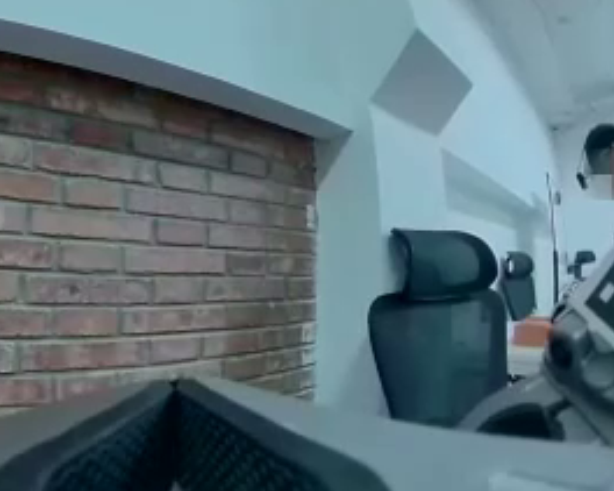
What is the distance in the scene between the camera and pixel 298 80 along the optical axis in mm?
755

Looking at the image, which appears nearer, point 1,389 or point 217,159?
point 1,389

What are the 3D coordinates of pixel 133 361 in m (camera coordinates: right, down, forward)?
(-0.300, 0.225, 0.583)

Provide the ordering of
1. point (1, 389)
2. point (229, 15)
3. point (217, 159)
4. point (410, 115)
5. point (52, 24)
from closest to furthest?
point (52, 24)
point (1, 389)
point (229, 15)
point (217, 159)
point (410, 115)

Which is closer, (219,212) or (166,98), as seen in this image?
(166,98)

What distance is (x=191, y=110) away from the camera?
2.267 feet

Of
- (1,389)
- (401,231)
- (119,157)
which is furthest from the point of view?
(401,231)

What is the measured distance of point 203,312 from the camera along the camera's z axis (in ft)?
2.301

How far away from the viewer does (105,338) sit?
54.4 centimetres

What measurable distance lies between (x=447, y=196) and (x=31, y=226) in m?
1.492

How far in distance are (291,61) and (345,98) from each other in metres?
0.196

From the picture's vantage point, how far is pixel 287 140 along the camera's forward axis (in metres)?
0.912

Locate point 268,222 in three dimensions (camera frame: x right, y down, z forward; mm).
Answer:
(-88, -54, 845)

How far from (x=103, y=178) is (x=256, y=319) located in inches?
18.32

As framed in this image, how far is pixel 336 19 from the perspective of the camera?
90.1 cm

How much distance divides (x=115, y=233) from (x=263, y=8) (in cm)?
59.2

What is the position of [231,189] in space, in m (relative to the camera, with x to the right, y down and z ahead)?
(-0.162, -0.123, 0.764)

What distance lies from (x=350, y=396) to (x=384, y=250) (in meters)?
0.360

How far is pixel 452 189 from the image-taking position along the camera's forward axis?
1569 mm

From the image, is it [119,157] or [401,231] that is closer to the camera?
[119,157]

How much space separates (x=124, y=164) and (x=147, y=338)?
0.337 m

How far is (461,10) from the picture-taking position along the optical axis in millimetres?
1669

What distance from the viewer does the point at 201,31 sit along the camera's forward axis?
1.835 ft
